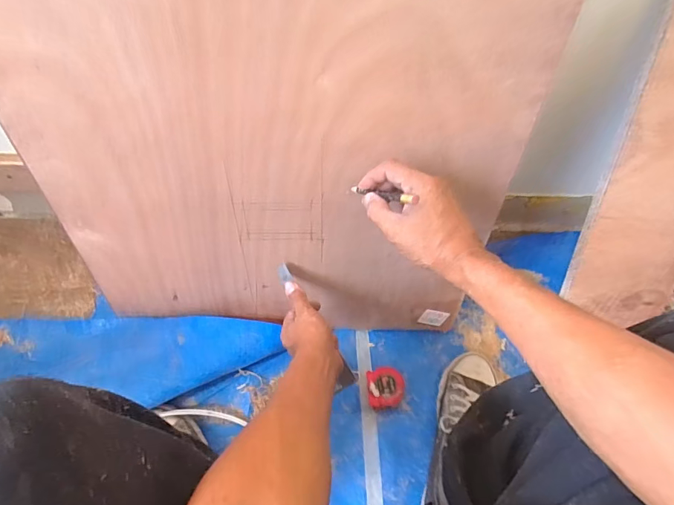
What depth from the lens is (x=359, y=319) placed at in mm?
771

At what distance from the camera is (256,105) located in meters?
0.456

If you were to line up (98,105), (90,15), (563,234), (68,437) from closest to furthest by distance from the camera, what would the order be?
(68,437), (90,15), (98,105), (563,234)

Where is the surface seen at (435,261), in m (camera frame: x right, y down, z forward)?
(0.097, 0.009, 0.432)

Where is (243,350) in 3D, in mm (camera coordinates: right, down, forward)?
(-154, 161, 689)

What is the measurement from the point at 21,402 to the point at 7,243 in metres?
0.764

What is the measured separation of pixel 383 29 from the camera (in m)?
0.410

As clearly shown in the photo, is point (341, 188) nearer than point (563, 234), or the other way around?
point (341, 188)

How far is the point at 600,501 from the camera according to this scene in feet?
1.055

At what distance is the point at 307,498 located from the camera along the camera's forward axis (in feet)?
0.982

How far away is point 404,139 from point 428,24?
12.2 centimetres

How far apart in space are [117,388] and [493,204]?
604 mm

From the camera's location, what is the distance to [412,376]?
75.8cm

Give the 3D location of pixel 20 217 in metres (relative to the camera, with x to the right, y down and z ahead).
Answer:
(-0.663, -0.074, 0.854)

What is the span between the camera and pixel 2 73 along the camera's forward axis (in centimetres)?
41.6

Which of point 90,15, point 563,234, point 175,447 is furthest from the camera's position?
point 563,234

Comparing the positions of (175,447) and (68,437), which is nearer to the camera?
(68,437)

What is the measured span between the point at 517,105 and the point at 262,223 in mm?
339

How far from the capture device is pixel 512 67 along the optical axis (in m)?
0.434

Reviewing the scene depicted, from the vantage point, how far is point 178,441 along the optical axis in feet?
1.072

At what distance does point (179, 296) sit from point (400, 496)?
469 millimetres

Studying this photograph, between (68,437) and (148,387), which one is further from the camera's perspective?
(148,387)

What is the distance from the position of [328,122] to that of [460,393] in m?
0.478
